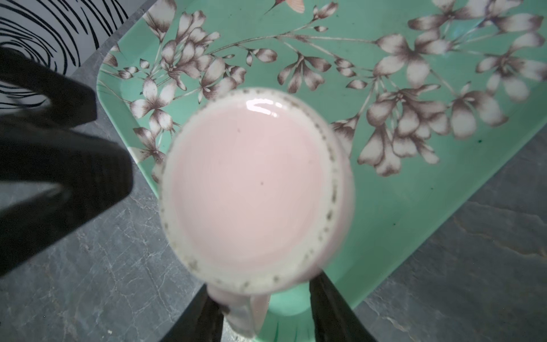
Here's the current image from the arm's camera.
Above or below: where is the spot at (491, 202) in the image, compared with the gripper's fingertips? above
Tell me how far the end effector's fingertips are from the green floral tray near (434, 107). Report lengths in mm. 160 mm
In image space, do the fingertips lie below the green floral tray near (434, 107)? yes
